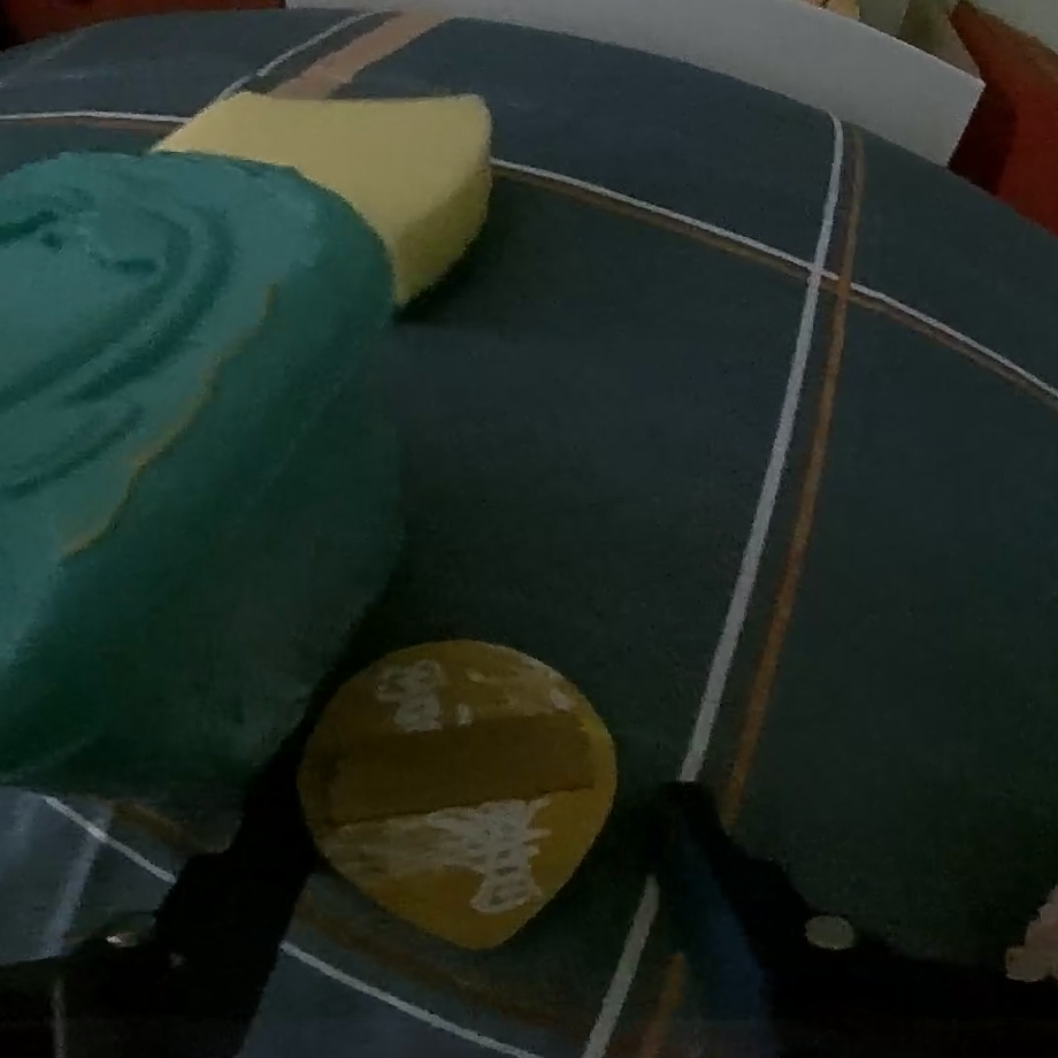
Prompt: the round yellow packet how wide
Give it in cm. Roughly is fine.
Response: 5 cm

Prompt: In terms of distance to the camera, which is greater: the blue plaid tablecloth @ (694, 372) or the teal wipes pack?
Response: the blue plaid tablecloth

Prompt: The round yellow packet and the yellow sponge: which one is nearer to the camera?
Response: the round yellow packet

